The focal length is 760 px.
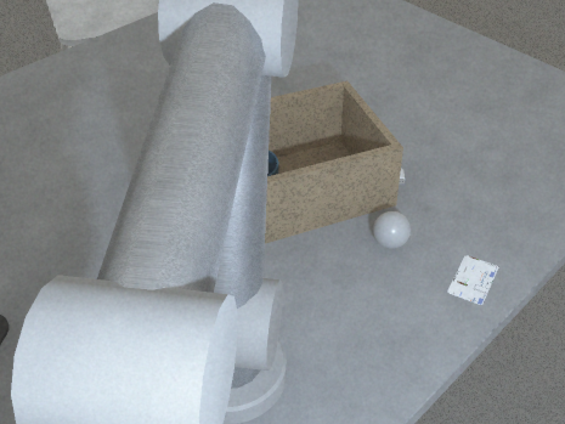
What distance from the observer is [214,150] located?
0.603 meters

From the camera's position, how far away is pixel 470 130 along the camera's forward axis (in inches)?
54.30

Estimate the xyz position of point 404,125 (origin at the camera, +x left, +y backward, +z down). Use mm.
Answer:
(-226, -1391, -160)

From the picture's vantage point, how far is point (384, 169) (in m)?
1.163

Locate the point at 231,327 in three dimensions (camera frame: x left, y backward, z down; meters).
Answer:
(0.035, -0.540, 0.081)

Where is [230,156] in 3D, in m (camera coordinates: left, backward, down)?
(0.042, -0.615, -0.045)

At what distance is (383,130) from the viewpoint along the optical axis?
118.0 cm

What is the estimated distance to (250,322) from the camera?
0.854 m

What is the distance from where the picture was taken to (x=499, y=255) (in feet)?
3.750

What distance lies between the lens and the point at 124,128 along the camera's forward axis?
54.59 inches

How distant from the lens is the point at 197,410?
0.467m

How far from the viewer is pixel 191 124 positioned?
24.02 inches
